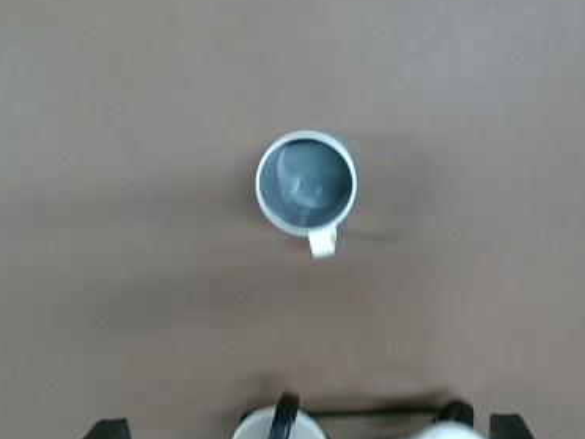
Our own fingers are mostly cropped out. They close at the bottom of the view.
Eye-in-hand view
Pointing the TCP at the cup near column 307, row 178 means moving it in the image up.
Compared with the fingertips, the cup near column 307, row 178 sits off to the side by 27 mm left.
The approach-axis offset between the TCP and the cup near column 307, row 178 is 421 mm.
